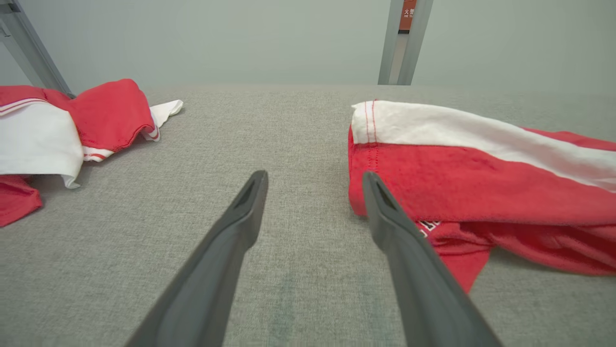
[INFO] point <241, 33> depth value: 597 millimeters
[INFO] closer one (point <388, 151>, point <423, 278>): Point <423, 278>
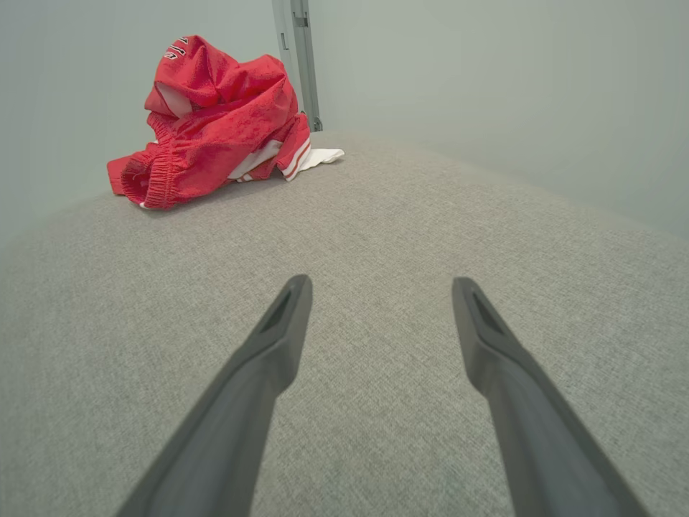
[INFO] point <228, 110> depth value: 366 millimeters
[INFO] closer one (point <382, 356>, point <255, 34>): Point <382, 356>
